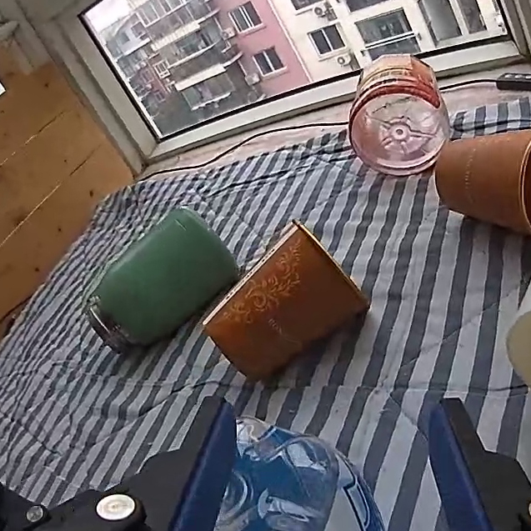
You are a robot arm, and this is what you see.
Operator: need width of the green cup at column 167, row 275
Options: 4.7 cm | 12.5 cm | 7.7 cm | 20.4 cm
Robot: 7.7 cm
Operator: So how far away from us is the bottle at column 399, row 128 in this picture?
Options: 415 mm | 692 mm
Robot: 415 mm
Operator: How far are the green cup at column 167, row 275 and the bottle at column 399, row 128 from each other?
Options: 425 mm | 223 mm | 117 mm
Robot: 223 mm
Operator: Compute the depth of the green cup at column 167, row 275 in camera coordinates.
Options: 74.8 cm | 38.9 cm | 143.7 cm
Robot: 38.9 cm
